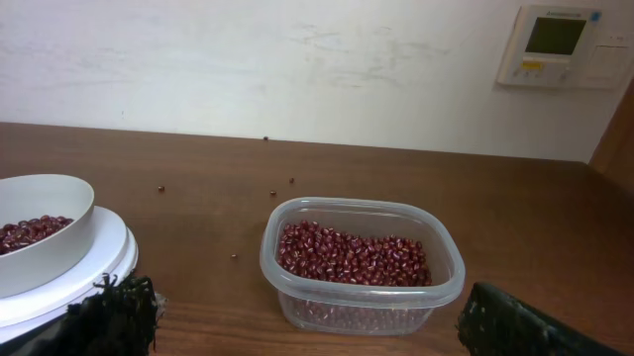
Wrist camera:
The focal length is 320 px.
> Find the difference in distance from the camera, point (202, 51) versus point (319, 283). Measure in centimeters. Format: JSON
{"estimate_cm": 32.6}
> Of point (285, 276) and point (462, 54), which sits deeper in the scene? Format: JSON
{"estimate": "point (462, 54)"}
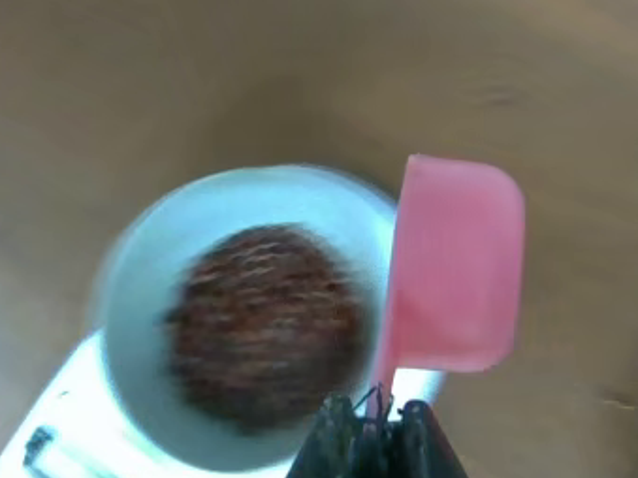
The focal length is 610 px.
> Find the difference in distance from the camera, point (44, 108) versus point (234, 356). Measure in centimeters. Format: JSON
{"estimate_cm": 10.7}
